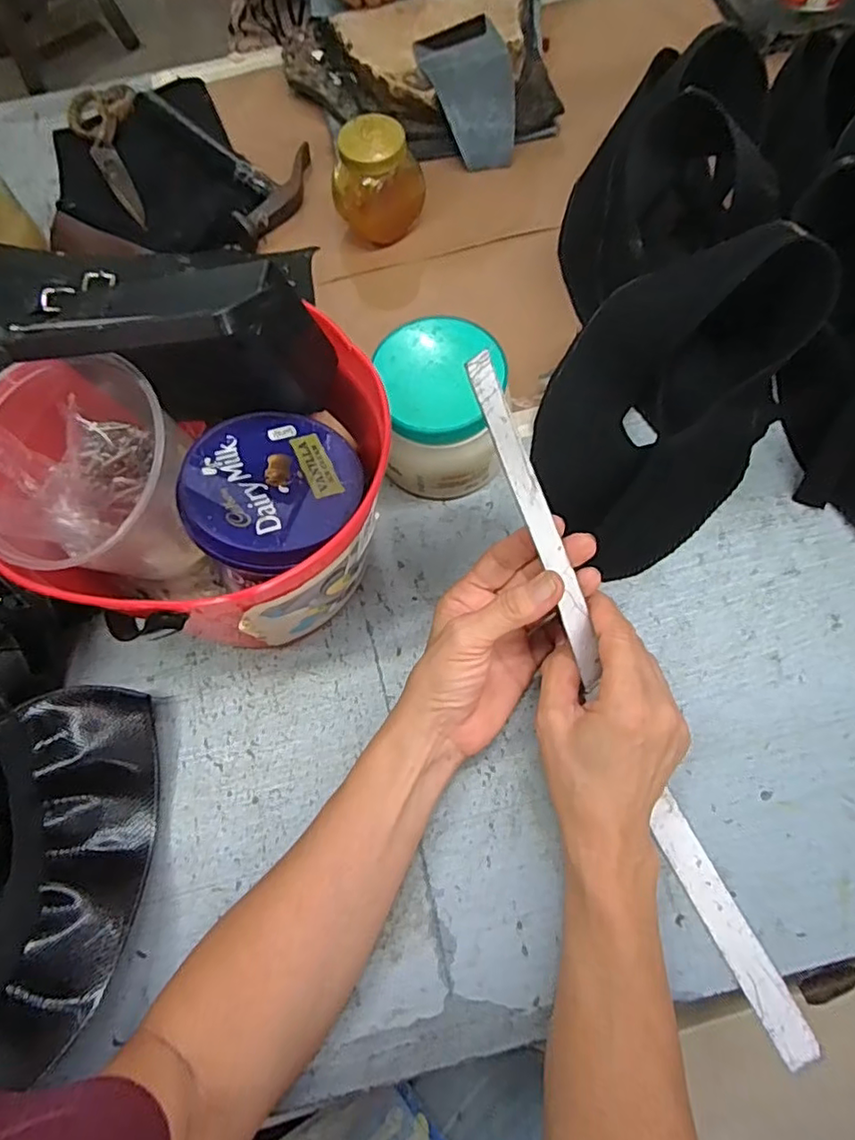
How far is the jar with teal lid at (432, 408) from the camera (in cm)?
43.4
